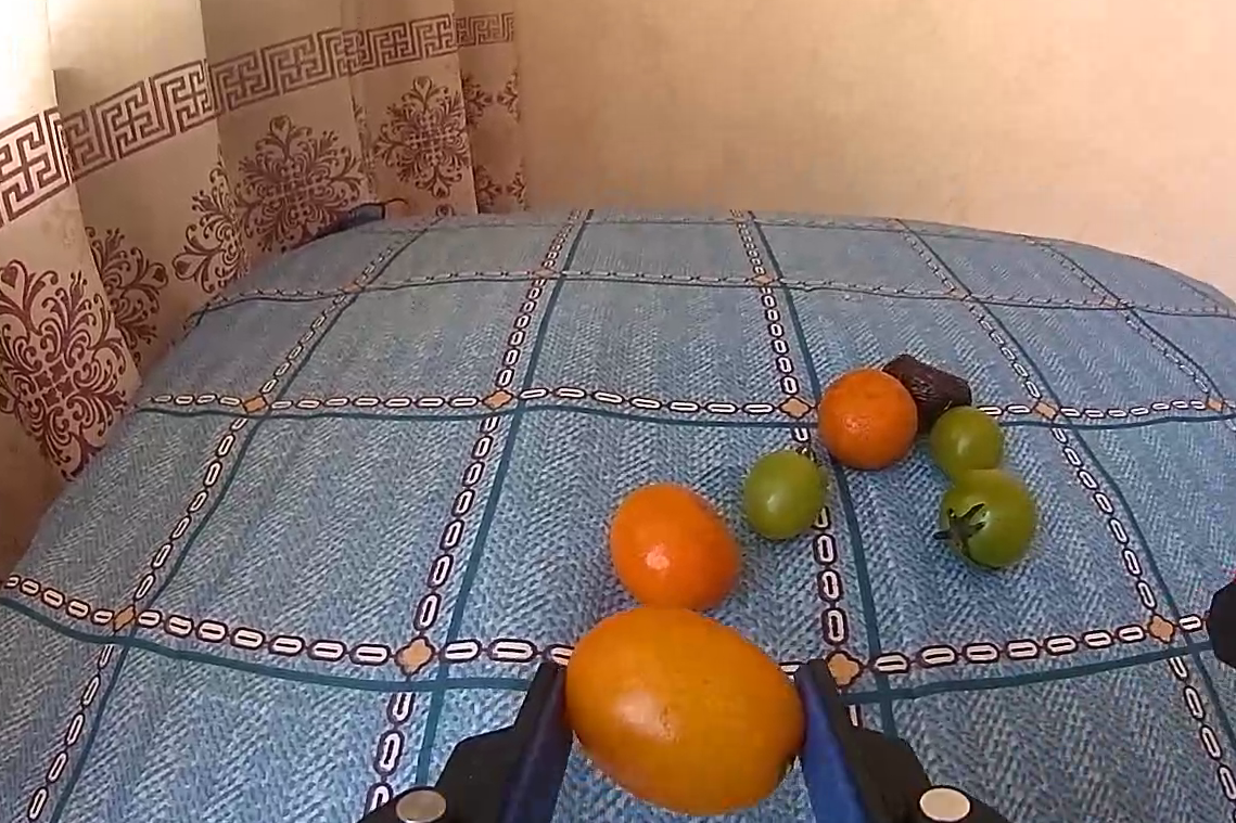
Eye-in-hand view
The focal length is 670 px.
1. From this photo, how wide is the oval orange-yellow fruit located at [679, 710], in m? Tell me briefly.
Maybe 0.042 m.
2. What's the as-the-crow-flies distance from the blue checked cloth located at [336, 534] to the oval orange-yellow fruit located at [679, 710], in m? Tell me briefly.
Around 0.171 m.
3. If you measured from the camera, would the blue checked cloth or the oval orange-yellow fruit located at [679, 710] be closer? Tell me briefly.
Looks like the oval orange-yellow fruit.
